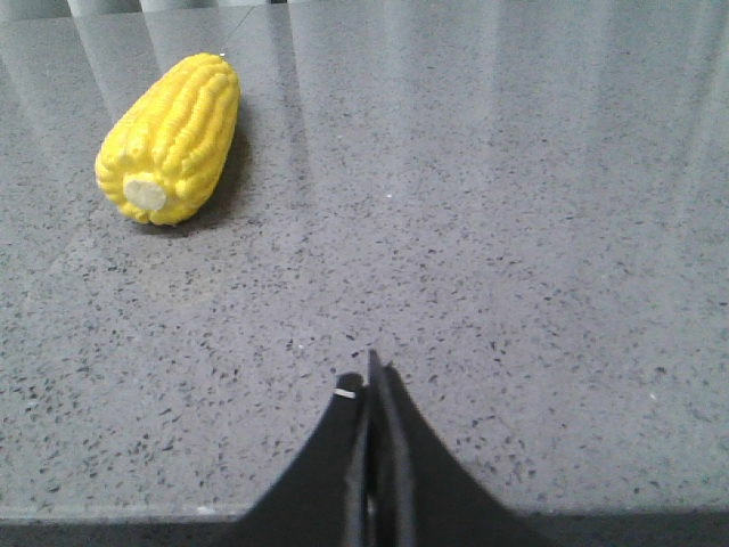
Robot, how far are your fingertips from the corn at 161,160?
16.9 centimeters
